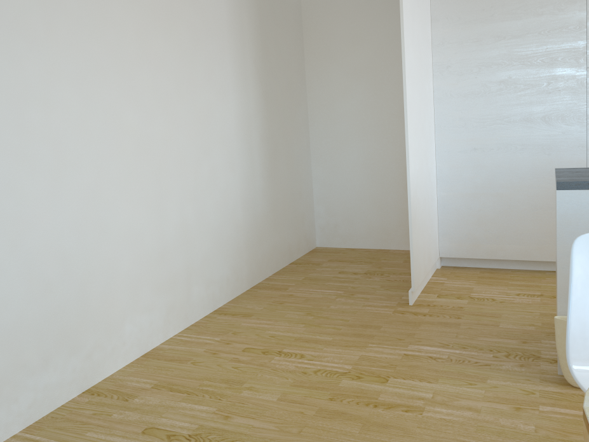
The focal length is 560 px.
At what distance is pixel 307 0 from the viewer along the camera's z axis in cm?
541

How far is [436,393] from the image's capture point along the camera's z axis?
8.83 ft

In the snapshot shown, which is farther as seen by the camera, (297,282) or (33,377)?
(297,282)

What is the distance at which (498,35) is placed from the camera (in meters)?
4.24

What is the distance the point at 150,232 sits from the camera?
341 centimetres

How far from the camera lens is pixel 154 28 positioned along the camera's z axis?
3.41 metres

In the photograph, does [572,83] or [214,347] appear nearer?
[214,347]

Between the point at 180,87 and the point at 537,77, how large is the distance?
2.63 m

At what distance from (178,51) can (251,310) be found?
1851mm

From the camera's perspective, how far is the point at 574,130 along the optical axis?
4.16 meters

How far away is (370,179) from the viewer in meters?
5.49

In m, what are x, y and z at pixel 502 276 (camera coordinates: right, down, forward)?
(1.63, 0.43, 4.44)

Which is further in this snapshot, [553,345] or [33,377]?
[553,345]

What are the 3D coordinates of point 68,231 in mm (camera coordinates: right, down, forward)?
(-1138, 54, 2833)

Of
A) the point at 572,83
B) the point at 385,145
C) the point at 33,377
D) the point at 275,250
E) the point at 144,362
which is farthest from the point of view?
the point at 385,145

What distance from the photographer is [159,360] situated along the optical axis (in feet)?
10.7

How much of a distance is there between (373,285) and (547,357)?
162cm

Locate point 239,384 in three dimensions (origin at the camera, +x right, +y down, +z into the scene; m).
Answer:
(-0.28, 0.83, 2.92)

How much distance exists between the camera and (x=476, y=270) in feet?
15.2

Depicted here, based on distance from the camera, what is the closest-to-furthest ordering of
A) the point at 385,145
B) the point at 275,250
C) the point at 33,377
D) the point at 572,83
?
1. the point at 33,377
2. the point at 572,83
3. the point at 275,250
4. the point at 385,145

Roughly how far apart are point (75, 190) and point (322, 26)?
3371 millimetres

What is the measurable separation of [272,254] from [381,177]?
136 cm

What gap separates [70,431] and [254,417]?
0.83 meters
